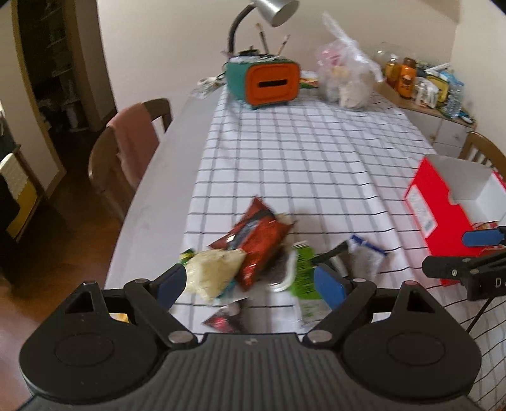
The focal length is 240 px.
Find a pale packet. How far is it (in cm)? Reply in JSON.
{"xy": [212, 272], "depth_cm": 26.0}
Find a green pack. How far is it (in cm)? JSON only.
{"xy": [302, 269], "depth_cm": 29.5}
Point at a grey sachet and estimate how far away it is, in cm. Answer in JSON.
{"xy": [364, 256], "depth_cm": 30.5}
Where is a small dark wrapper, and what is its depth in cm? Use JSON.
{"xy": [223, 318], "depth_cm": 23.3}
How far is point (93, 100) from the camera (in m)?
2.007
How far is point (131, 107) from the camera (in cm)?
61.9
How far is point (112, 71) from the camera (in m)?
0.878
